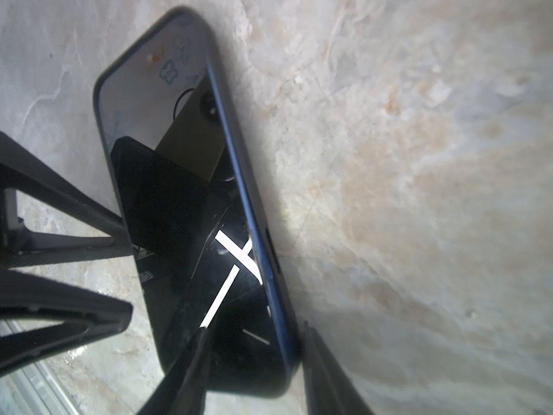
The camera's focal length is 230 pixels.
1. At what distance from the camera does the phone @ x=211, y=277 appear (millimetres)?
about 101 mm
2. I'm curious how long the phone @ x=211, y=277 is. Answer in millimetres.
about 157 mm
